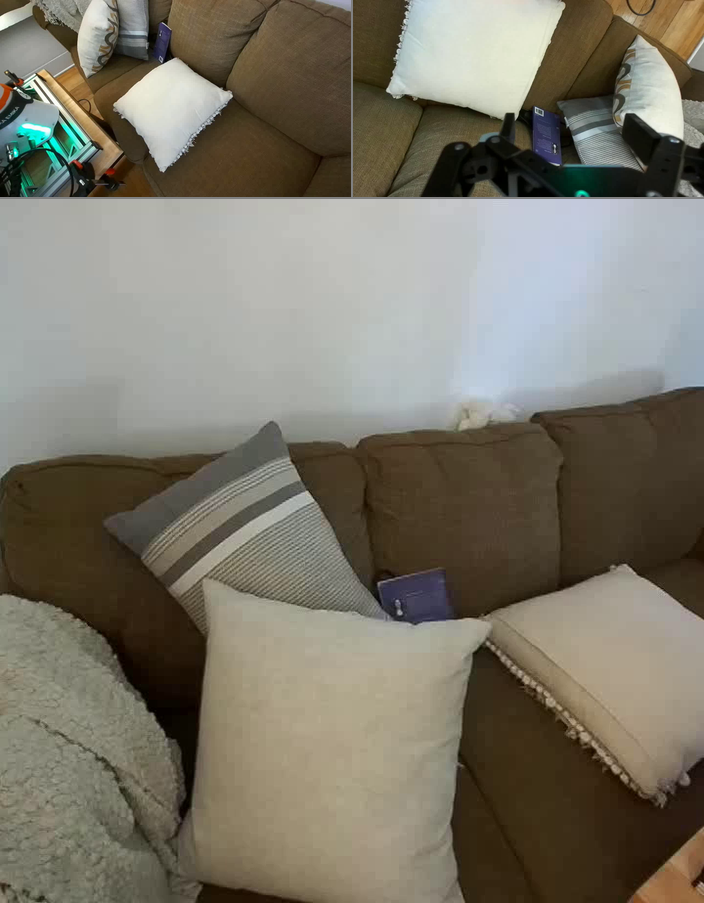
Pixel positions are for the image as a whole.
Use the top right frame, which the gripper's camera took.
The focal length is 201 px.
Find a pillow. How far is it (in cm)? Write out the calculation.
Position in the image: (473, 54)
Edges: (401, 34), (541, 61)
Apparent span = sqrt((541 - 401)**2 + (61 - 34)**2) = 143 px
Actual span ~ 42.8 cm
Depth = focal length * actual span / apparent span = 201 * 42.8 / 143 = 60.2 cm
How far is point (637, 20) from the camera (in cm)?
132.0
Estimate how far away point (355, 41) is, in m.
0.655
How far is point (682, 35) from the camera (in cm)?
143.4
